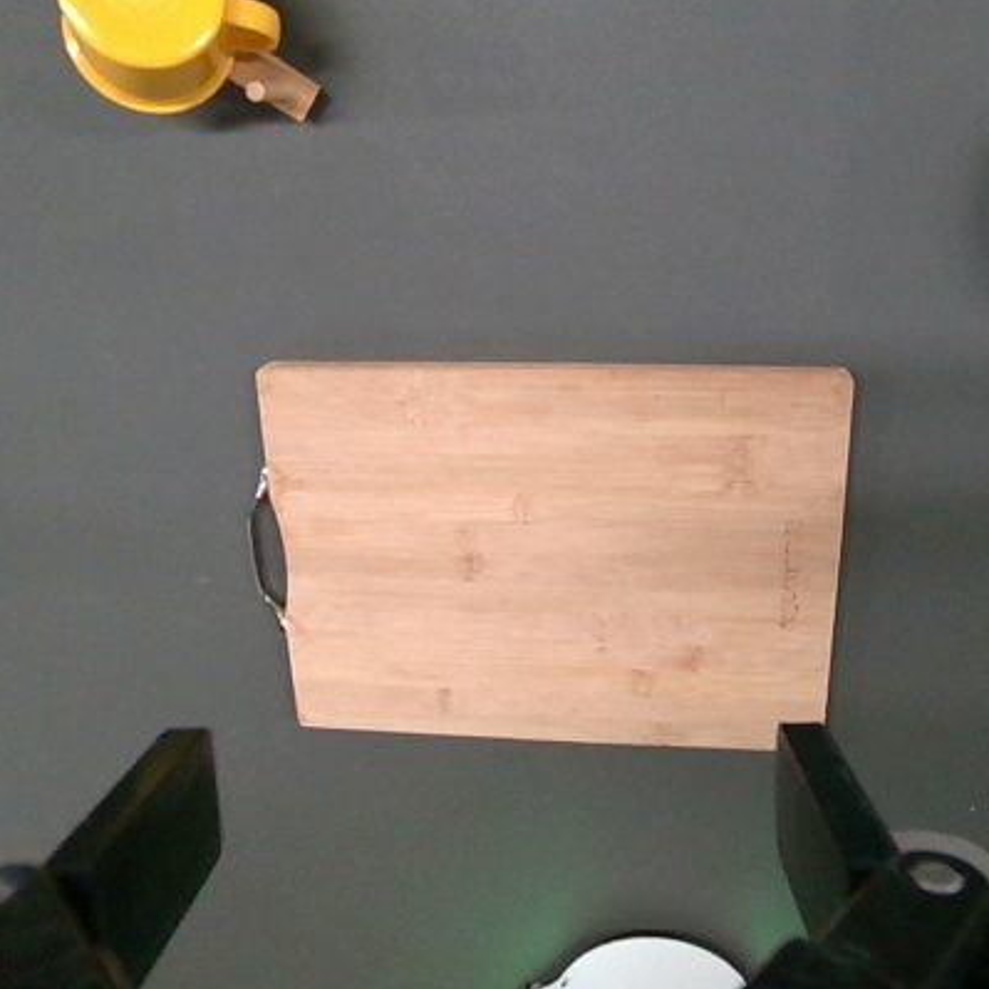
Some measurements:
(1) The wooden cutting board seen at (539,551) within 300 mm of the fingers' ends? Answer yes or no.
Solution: no
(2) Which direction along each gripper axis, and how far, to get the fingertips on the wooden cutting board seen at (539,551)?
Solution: left 3 mm, down 46 mm, forward 393 mm
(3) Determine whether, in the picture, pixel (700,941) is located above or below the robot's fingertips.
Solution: below
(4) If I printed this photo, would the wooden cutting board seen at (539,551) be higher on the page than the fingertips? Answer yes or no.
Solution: yes
